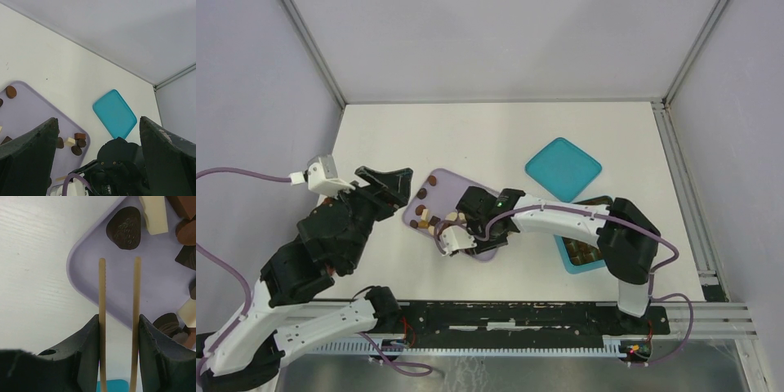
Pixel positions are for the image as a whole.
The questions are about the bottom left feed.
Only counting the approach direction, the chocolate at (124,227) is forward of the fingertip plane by 52 mm.
